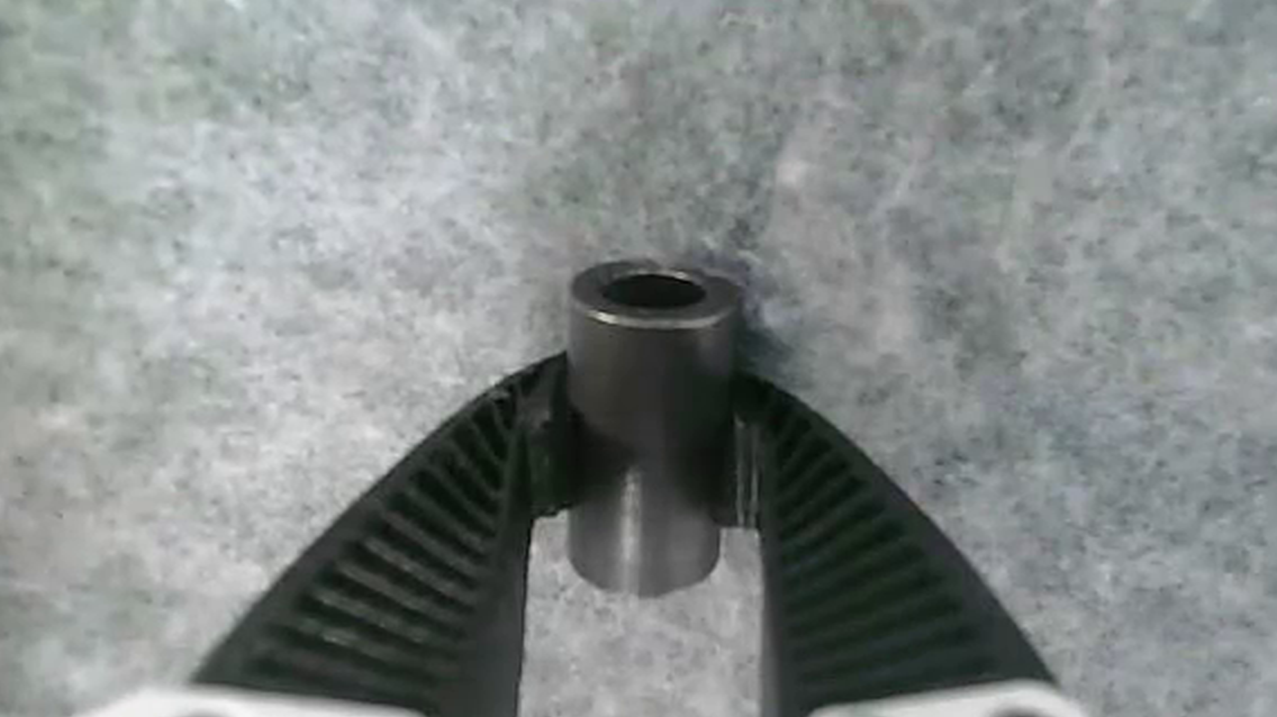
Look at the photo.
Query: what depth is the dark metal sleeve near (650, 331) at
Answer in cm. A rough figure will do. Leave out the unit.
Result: 10
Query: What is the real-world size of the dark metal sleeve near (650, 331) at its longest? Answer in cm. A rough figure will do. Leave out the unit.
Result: 4
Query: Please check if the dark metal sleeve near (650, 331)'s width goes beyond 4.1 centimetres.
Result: no
